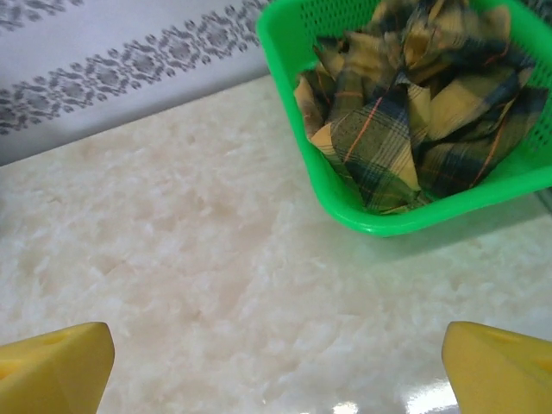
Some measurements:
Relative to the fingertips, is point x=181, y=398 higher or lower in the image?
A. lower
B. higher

A

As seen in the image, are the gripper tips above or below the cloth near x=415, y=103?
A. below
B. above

A

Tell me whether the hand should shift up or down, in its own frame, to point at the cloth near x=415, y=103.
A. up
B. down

A

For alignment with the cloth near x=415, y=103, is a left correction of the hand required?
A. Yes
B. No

B

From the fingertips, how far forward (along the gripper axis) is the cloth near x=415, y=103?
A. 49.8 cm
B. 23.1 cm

B

